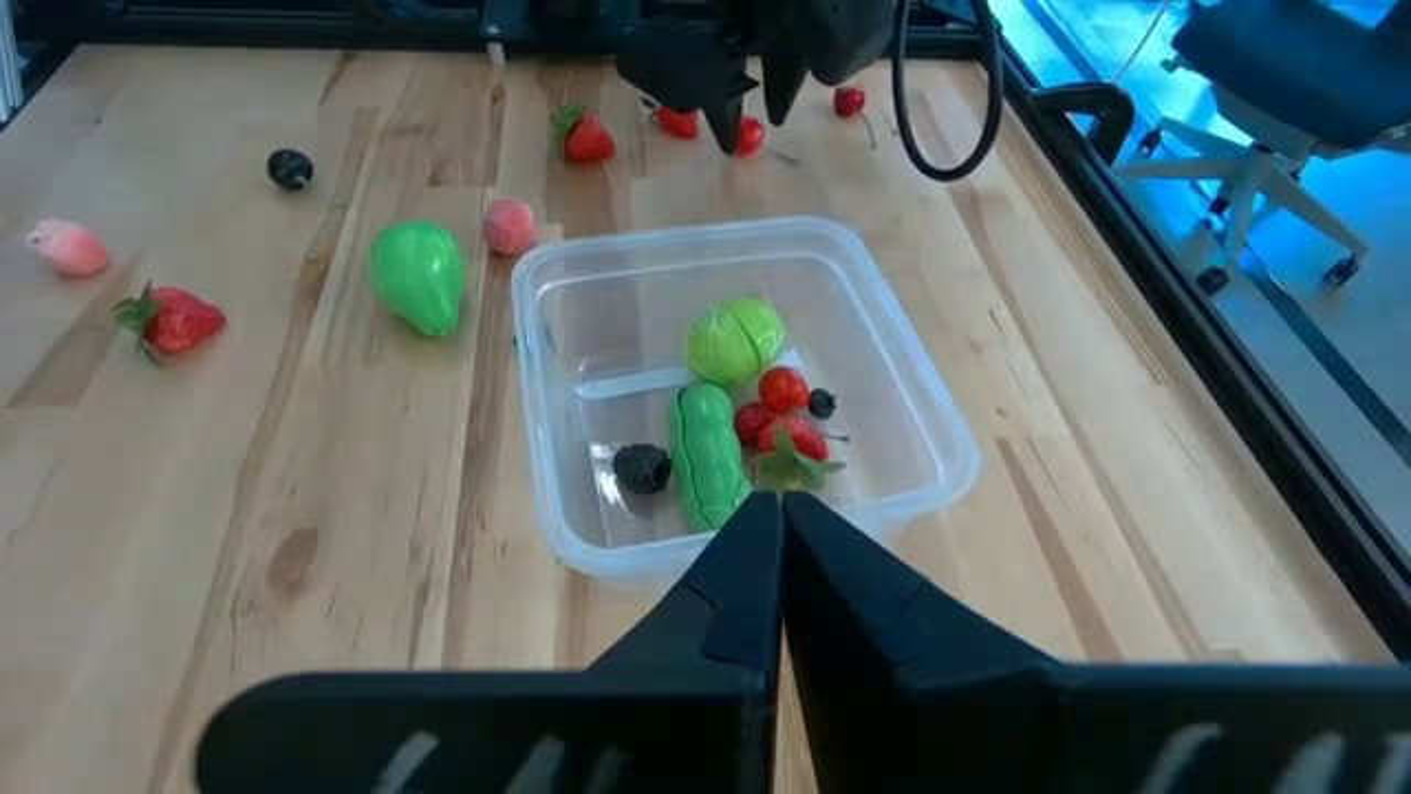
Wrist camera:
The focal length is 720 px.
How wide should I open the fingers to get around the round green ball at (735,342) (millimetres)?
53 millimetres
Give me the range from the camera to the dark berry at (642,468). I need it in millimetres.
324 millimetres
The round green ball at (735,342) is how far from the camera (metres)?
0.356 metres
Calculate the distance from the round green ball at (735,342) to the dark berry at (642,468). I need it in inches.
3.1 inches
